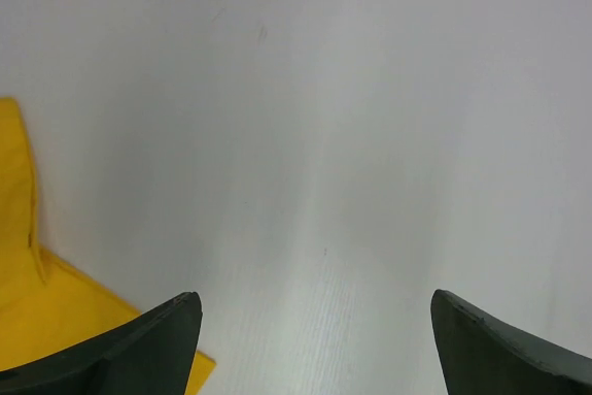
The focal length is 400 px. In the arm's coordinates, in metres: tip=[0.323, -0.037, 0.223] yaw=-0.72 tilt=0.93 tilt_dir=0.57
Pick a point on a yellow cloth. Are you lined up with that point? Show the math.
Yellow cloth: pixel (19, 278)
Going straight down, the gripper lands at: (232, 271)
Gap right in the picture ~ -0.152 m
Gap up in the picture ~ -0.001 m
Picture right, in the arm's axes = (cos(yaw), sin(yaw)) = (cos(-0.72), sin(-0.72)) = (0.752, -0.659)
Picture up, in the arm's axes = (-sin(yaw), cos(yaw)) = (0.659, 0.752)
Move = gap right * picture right + gap up * picture up = -0.152 * (0.752, -0.659) + (-0.001) * (0.659, 0.752) = (-0.115, 0.099) m
Target = tip + move = (0.323, -0.037) + (-0.115, 0.099) = (0.208, 0.062) m
Length of the move = sqrt((-0.115)**2 + 0.099**2) = 0.152 m
Lined up (within 0.02 m)? 0.152 >= 0.02, so no
